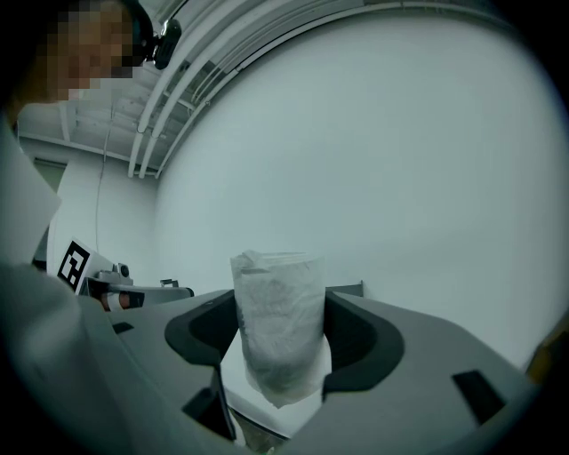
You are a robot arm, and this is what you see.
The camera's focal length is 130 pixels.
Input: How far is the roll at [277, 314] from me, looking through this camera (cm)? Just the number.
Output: 6.5
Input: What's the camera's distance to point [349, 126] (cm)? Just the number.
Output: 32.6
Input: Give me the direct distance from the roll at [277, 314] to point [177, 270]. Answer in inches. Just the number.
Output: 46.0
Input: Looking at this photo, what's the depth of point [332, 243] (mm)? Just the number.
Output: 326
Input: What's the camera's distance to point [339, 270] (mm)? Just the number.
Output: 307
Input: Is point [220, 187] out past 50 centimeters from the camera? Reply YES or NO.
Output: YES
